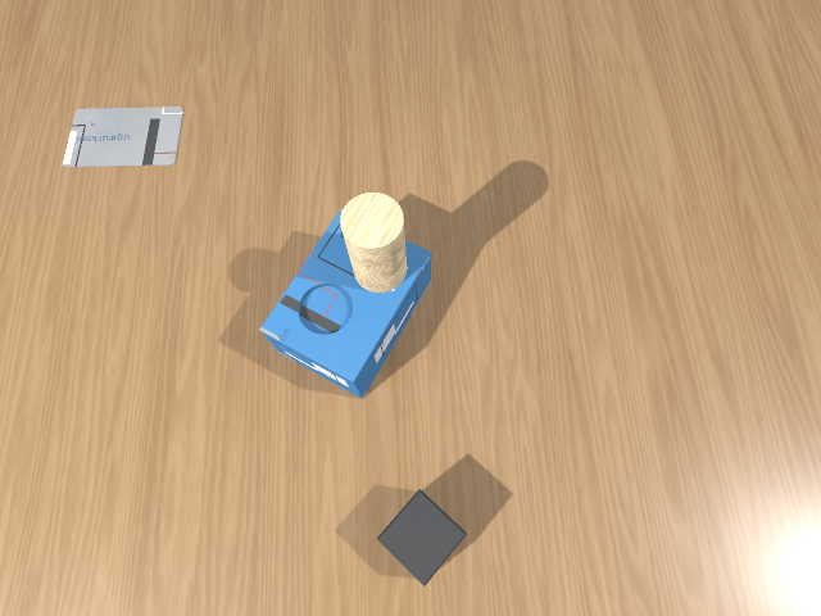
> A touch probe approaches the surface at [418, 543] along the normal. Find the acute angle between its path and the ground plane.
About 90 degrees
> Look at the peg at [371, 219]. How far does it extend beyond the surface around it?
About 2.3 in
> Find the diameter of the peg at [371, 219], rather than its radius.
About 1.3 in
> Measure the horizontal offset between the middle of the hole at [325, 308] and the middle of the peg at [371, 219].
About 1.6 in
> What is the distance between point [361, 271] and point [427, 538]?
About 5.9 in
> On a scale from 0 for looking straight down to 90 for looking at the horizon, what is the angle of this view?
About 20 degrees
